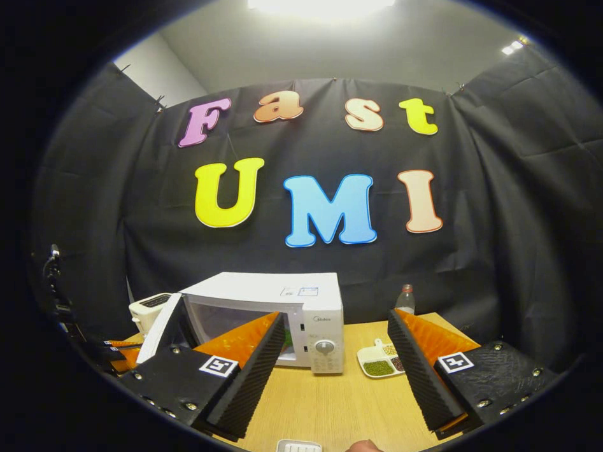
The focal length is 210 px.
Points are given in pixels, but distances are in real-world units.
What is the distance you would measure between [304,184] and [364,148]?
30.9cm

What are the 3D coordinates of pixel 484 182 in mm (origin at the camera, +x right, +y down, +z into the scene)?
(807, -233, 618)

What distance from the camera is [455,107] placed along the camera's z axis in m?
0.699

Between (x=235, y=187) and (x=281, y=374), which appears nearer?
(x=281, y=374)

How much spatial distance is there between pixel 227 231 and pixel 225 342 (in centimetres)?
72.5

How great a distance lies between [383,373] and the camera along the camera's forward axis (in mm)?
331

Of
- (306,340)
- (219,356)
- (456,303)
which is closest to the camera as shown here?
(219,356)

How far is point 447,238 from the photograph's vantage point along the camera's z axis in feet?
2.224

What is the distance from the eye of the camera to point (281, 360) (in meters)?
0.406

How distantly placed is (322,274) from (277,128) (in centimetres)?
71.1

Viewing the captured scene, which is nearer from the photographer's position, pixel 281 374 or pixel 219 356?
pixel 219 356

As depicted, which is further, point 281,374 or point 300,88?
point 300,88

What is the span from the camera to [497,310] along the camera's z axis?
506 mm

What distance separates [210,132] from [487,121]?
1.325m

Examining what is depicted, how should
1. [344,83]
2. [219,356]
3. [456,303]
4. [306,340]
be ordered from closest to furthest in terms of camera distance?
[219,356] → [306,340] → [456,303] → [344,83]

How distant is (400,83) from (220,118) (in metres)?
1.013

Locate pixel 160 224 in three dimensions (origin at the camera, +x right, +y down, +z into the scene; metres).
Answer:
(-0.674, -0.011, 0.803)

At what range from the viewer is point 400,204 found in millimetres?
727

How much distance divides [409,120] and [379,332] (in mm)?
1042

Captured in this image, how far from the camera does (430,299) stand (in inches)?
25.96

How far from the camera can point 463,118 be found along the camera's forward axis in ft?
2.191

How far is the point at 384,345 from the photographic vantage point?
45.6 cm

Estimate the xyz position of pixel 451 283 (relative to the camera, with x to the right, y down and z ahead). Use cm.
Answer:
(61.4, 27.7, 64.7)
